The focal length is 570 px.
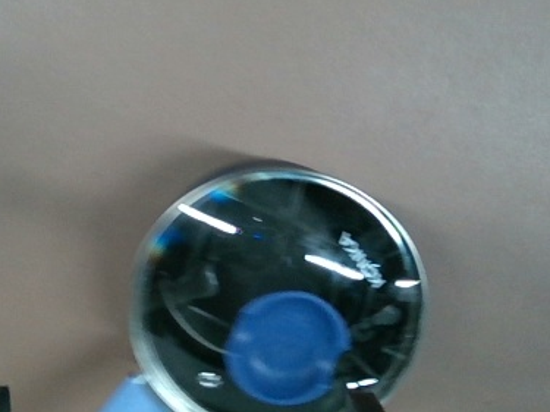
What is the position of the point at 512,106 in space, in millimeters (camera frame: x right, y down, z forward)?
(162, -68, 409)

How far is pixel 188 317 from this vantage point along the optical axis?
33.3cm

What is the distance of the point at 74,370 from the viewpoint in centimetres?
41.6

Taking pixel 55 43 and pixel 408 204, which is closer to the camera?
pixel 55 43

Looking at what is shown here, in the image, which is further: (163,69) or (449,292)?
(449,292)

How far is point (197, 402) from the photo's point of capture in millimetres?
333

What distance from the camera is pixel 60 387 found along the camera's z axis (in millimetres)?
417

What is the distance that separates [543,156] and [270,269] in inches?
8.63

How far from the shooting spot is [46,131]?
0.378 meters

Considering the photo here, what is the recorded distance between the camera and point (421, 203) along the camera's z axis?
0.416 m

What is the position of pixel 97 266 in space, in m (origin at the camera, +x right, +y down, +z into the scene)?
(-0.129, 0.044, 0.401)

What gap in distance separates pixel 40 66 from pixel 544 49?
341 mm

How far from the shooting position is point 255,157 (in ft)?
1.304

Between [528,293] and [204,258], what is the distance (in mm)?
255

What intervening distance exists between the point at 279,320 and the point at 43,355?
222mm

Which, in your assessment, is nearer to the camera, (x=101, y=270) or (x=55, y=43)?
(x=55, y=43)

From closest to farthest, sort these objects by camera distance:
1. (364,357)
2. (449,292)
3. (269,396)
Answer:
(269,396)
(364,357)
(449,292)

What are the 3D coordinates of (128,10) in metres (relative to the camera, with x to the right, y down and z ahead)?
(-0.097, -0.129, 0.368)

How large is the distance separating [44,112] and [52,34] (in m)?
0.052

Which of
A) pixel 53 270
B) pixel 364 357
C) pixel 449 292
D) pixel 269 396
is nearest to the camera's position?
pixel 269 396

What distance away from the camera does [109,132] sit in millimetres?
383

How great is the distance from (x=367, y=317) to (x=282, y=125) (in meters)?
0.141

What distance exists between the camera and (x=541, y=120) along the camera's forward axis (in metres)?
0.413
